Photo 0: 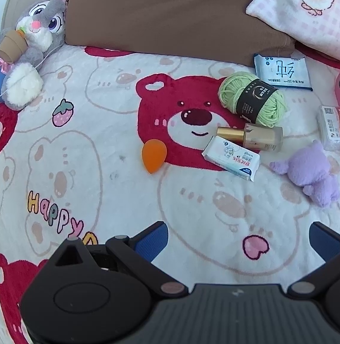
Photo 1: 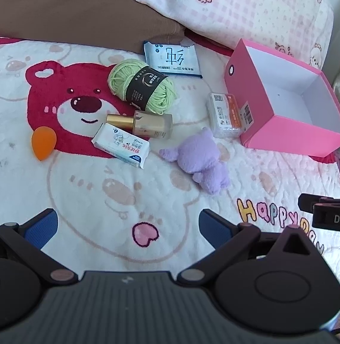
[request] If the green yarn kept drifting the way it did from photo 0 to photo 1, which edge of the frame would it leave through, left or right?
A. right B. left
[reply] B
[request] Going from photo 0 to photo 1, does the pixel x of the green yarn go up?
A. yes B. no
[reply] B
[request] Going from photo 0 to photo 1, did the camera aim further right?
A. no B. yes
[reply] B
